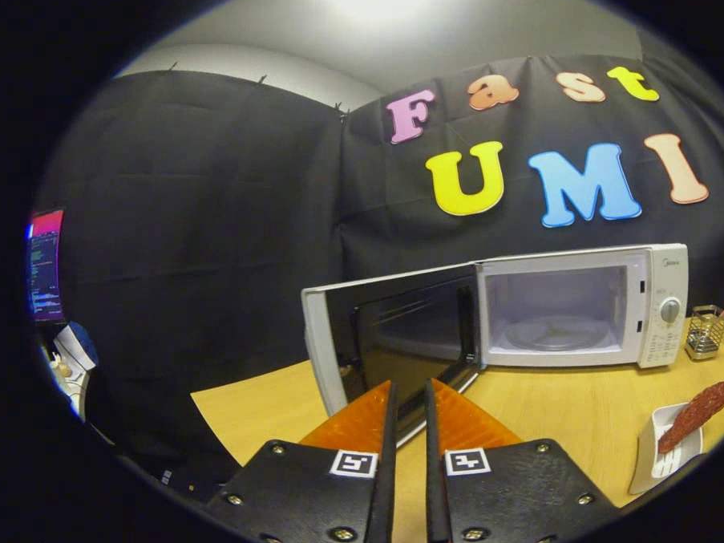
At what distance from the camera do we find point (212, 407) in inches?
17.15

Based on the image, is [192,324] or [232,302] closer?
[192,324]

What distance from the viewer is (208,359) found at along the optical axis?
748 millimetres

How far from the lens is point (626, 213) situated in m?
0.444

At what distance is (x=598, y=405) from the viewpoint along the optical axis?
0.195 m

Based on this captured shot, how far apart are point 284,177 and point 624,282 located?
1192mm

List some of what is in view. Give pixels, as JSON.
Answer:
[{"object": "white dish", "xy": [661, 463]}, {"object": "screen", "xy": [43, 265]}, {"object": "microwave", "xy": [581, 305]}, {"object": "long reddish sausage", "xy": [697, 413]}, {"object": "round knob", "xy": [669, 310]}, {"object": "small wire basket", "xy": [705, 332]}]

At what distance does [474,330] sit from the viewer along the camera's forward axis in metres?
0.393

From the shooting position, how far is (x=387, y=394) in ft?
0.413

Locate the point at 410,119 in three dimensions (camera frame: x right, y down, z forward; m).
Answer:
(0.191, -0.836, 1.041)

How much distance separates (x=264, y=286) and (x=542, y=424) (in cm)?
94.6

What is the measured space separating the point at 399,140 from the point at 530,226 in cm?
75.3

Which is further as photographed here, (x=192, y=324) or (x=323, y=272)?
(x=323, y=272)

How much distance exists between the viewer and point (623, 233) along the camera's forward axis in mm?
461

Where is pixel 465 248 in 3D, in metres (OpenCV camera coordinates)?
(0.351, -0.094, 0.848)

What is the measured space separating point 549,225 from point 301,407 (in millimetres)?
853

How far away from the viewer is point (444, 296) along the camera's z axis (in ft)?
1.081
